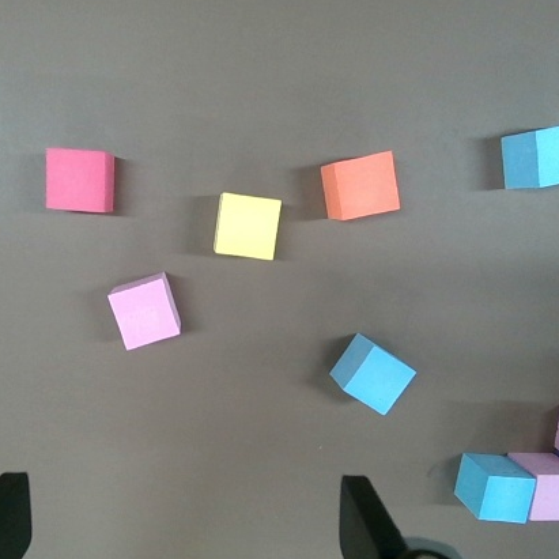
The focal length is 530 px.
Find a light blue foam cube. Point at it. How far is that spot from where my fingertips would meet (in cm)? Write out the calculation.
Where the fingertips would meet: at (184, 505), depth: about 16.4 cm
Light blue foam cube: at (366, 371), depth: about 58.1 cm
Forward = object depth - fingertip depth = 58.1 - 16.4 = 41.7 cm
Right of the fingertips: about 17.4 cm
Down from the fingertips: about 1.0 cm
Distance = sqrt(forward^2 + right^2 + down^2) = sqrt(41.7^2 + 17.4^2 + 1.0^2) = 45.2 cm
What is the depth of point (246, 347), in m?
0.631
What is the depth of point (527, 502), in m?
0.628
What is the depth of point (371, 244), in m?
0.617
